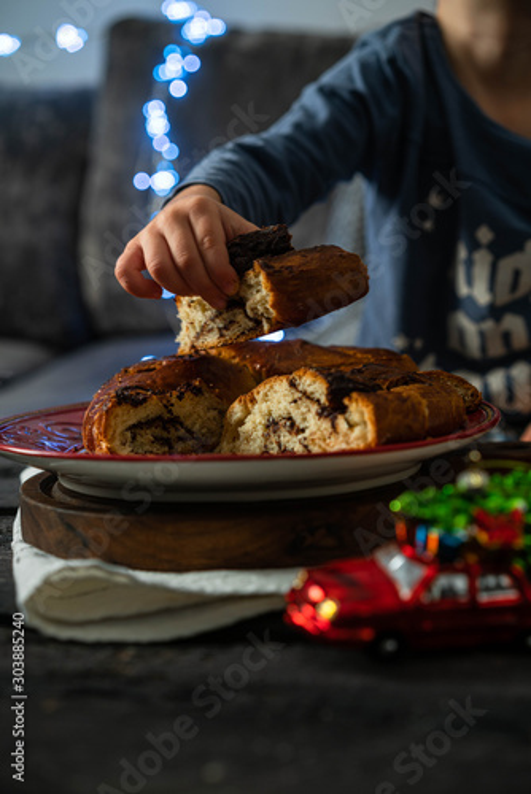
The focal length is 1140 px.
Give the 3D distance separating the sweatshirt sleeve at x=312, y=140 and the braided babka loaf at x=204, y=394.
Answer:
35.4 centimetres
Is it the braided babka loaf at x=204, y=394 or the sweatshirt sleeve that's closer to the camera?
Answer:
the braided babka loaf
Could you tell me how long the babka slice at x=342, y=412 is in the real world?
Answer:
12.7 centimetres
